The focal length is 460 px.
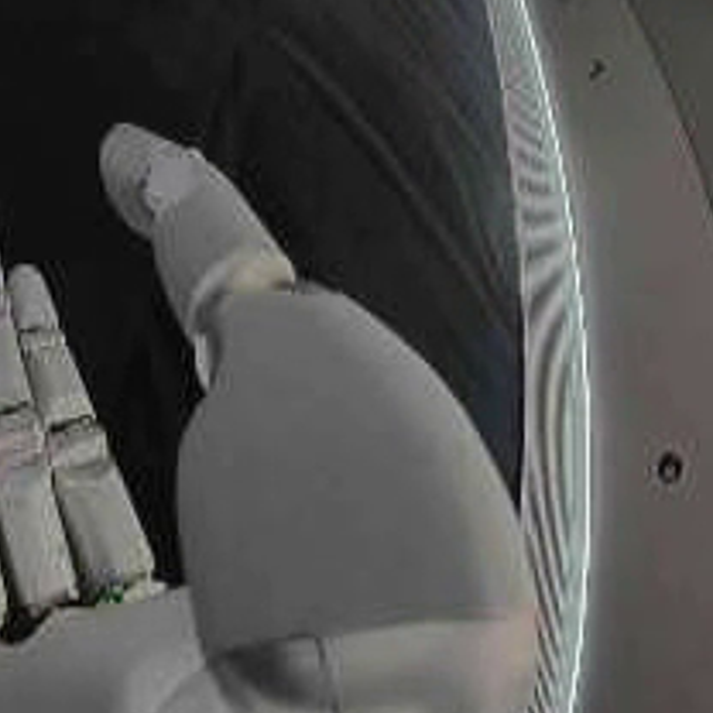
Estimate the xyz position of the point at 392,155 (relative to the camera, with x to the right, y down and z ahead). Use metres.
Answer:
(0.123, -0.456, 1.327)

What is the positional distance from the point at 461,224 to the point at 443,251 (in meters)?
0.213

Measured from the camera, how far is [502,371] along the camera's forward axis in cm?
180.1

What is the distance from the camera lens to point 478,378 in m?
1.604

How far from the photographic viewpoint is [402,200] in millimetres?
1336

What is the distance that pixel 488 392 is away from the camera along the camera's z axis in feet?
5.442

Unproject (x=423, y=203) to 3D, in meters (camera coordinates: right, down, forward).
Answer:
(0.220, -0.369, 1.442)

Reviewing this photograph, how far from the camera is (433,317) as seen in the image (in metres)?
1.389

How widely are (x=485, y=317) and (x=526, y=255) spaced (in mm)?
653

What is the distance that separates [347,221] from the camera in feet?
3.580

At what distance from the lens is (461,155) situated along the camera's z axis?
1.805 m

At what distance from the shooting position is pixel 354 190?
113.7 centimetres

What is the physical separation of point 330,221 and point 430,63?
104.6 centimetres

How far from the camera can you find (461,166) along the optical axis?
1.780 meters

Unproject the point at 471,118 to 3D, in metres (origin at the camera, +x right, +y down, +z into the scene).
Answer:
(0.558, -0.820, 2.015)

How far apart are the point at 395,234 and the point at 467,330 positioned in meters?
0.451
